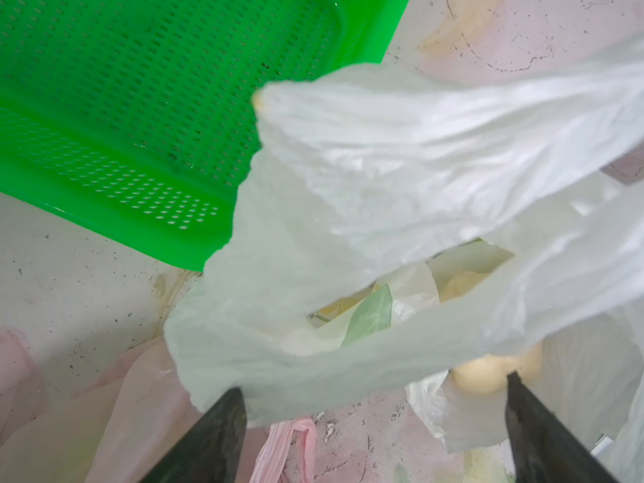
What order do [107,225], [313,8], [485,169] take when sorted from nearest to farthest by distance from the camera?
[485,169]
[107,225]
[313,8]

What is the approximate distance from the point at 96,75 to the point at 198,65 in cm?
7.6

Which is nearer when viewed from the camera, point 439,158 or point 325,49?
point 439,158

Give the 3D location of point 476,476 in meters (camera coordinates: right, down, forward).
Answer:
(0.152, 0.213, 0.319)

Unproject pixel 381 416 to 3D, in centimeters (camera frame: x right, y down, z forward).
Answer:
(5.8, 15.0, 31.5)

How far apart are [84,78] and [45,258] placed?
0.136m

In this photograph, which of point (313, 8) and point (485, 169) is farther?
point (313, 8)

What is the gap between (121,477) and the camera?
20.8 centimetres

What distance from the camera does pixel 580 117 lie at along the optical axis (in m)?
0.054

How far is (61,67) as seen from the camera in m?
0.292

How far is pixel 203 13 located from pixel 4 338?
11.32 inches

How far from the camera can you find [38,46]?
29.1 cm

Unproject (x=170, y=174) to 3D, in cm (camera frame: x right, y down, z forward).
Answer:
(-12.0, -5.3, 29.5)

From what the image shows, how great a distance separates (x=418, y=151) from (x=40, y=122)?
1.061 feet

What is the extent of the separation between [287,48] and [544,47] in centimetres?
25.5

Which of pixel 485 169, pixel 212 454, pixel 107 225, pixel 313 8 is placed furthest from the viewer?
pixel 313 8

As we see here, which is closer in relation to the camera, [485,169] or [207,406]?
[485,169]

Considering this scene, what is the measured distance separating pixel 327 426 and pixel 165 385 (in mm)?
142

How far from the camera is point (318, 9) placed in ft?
0.947

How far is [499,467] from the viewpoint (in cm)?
31.8

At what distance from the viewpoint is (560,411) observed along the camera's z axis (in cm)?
15.1

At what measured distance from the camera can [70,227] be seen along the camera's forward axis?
304mm

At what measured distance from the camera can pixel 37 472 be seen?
257mm
